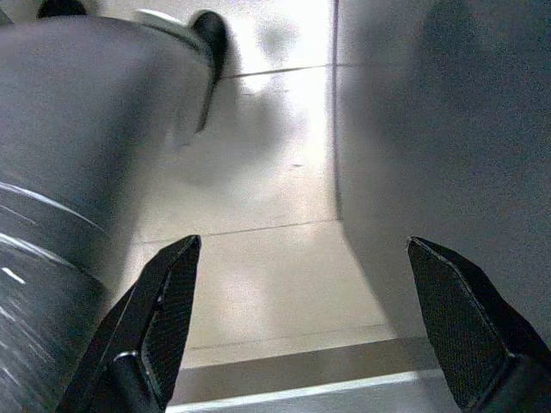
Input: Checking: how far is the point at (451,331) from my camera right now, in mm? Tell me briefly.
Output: Along the camera's viewing axis, the point at (451,331) is 89 millimetres out.
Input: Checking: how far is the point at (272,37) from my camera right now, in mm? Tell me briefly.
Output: Along the camera's viewing axis, the point at (272,37) is 579 millimetres out.
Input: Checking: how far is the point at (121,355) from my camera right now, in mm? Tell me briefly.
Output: Along the camera's viewing axis, the point at (121,355) is 66 millimetres out.
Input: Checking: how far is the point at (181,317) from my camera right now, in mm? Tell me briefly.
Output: Along the camera's viewing axis, the point at (181,317) is 89 millimetres out.
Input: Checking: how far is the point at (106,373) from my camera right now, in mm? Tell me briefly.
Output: Along the camera's viewing axis, the point at (106,373) is 64 millimetres out.
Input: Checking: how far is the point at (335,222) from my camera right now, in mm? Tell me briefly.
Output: Along the camera's viewing axis, the point at (335,222) is 716 millimetres out.
